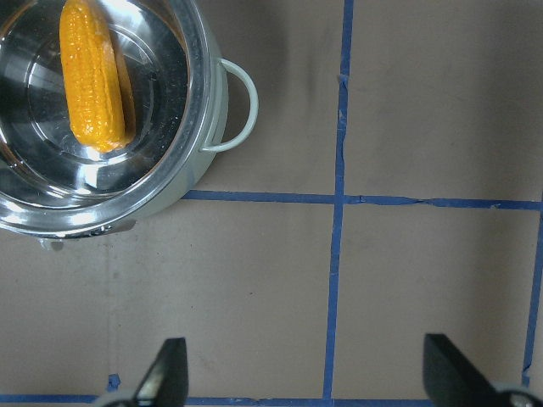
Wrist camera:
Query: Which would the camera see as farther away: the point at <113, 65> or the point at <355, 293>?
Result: The point at <355, 293>
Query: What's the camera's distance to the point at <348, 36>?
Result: 41.5 cm
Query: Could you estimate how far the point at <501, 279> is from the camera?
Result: 44.8 cm
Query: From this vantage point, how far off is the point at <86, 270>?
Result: 43.0 cm
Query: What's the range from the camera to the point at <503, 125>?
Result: 43.0 cm
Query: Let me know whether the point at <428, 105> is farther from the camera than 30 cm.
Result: Yes
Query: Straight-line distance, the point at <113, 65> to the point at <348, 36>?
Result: 23.7 cm
